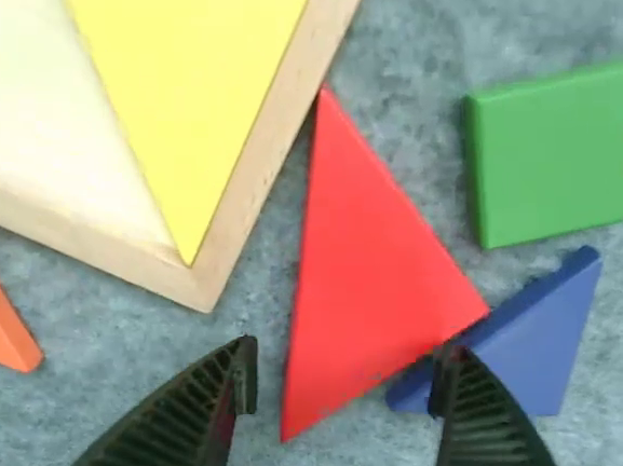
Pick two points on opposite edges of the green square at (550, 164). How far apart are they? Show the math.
Actual span ≈ 3.5 cm
Endpoints: (534, 79), (564, 232)
Span in the image = √((564 - 534)² + (232 - 79)²) = 156 px
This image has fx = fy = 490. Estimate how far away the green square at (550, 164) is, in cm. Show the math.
Depth = focal length · actual span / span in the image = 490 · 3.5 / 156 = 11.0 cm
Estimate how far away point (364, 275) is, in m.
0.117
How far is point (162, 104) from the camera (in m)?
0.104
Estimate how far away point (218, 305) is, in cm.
13.2
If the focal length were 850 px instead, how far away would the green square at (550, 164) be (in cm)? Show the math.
Depth = focal length · actual span / span in the image = 850 · 3.5 / 156 = 19.1 cm
